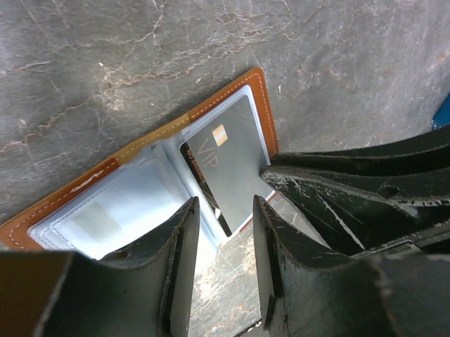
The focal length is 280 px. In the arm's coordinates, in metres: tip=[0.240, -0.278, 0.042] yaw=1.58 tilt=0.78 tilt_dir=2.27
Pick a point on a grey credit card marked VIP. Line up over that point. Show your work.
Grey credit card marked VIP: at (223, 154)
Spot straight below the gripper: (203, 190)
Offset right in the image ~ 0.016 m
Offset up in the image ~ 0.019 m
Image right, in the arm's axes = (cos(yaw), sin(yaw)) = (cos(1.58), sin(1.58)) = (-0.009, 1.000)
Image up, in the arm's axes = (-sin(yaw), cos(yaw)) = (-1.000, -0.009)
Move = offset right * image right + offset up * image up = 0.016 * (-0.009, 1.000) + 0.019 * (-1.000, -0.009) = (-0.019, 0.016) m
Goal = tip + move = (0.240, -0.278) + (-0.019, 0.016) = (0.221, -0.262) m
Length of the move = sqrt((-0.019)**2 + 0.016**2) = 0.025 m
Lined up to begin with (within 0.02 m)? 0.025 >= 0.02, so no
